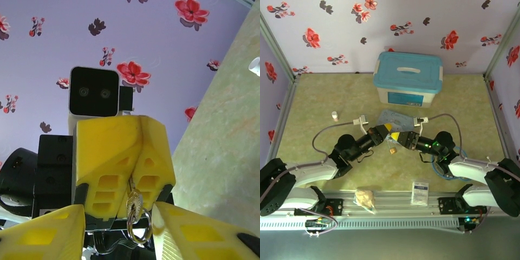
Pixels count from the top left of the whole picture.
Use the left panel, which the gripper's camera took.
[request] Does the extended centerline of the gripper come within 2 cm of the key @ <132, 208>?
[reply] yes
